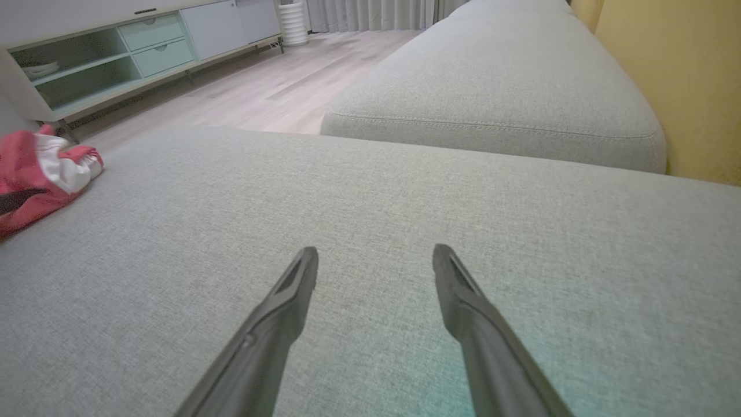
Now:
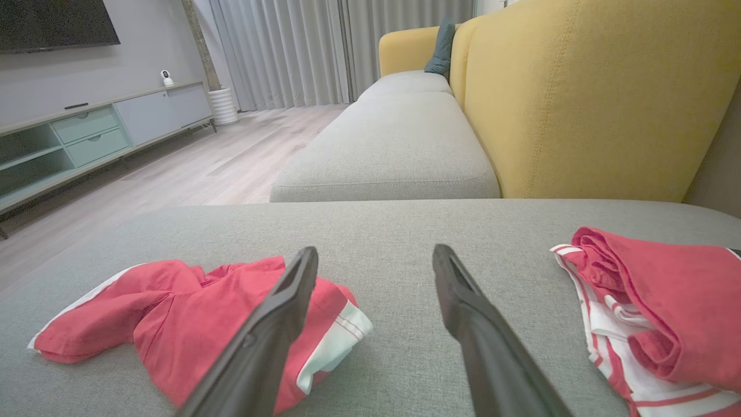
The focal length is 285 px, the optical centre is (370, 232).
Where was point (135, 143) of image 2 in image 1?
[201, 57]
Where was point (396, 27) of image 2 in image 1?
out of view
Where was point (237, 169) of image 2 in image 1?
[297, 95]
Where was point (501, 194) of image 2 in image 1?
[669, 169]
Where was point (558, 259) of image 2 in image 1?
out of view
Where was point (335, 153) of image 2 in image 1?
[415, 75]
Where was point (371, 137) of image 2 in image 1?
[469, 57]
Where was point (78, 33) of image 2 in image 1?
out of view
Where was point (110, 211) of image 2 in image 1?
[170, 127]
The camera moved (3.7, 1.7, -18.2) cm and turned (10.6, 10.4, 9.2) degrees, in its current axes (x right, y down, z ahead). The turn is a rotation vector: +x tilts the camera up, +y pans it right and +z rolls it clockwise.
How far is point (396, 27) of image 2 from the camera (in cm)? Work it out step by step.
In image 1: out of view, so can't triangulate
Estimated depth ≈ 316.4 cm
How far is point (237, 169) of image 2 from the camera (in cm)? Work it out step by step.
In image 1: (297, 95)
Lens distortion: small
With the camera's turn undone = (297, 95) rotated by (-10.6, -10.4, -9.2) degrees = (228, 165)
Shift in x = 228 − 237 = -9 px, too small to triangulate
Estimated depth ≈ 188.9 cm
